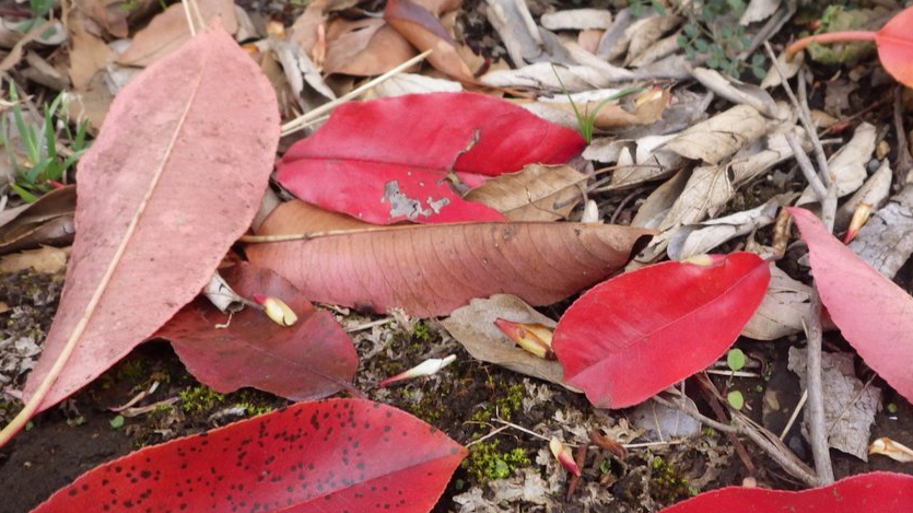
- Taking depth into account, what's the distance between the spot at pixel (481, 24) and the reddish leaf stem seen at (828, 39), in centimetres?
- Roughly 11.3 centimetres in a straight line.
- Compute the depth of the reddish leaf stem seen at (828, 39) in camera coordinates. [centimetres]
- It's about 30.7 centimetres away.
- What's the camera's distance to the spot at pixel (539, 268), in centimetres?
- The depth is 25.7 centimetres.
- Estimate depth: the spot at pixel (481, 24). [centimetres]
- That's 33.5 centimetres.
- Please compute the straight-line distance between the spot at pixel (534, 444) and the spot at pixel (539, 268). [centimetres]
- Somewhere around 4.5 centimetres.
- Tell me the distance from the viewpoint to the spot at pixel (534, 444). [centimetres]
- Close to 24.2 centimetres.
- Estimate depth: the spot at pixel (100, 430). [centimetres]
- Depth: 24.2 centimetres.
